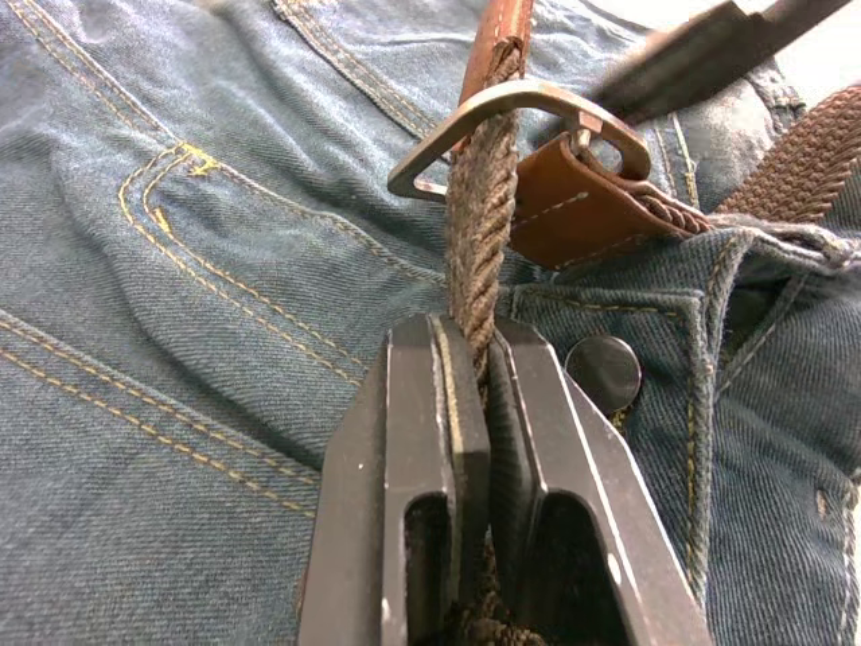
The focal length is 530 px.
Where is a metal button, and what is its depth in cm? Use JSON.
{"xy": [602, 364], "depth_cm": 10.4}
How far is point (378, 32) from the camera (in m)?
0.250
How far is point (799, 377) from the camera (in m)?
0.131
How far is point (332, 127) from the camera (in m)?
0.197
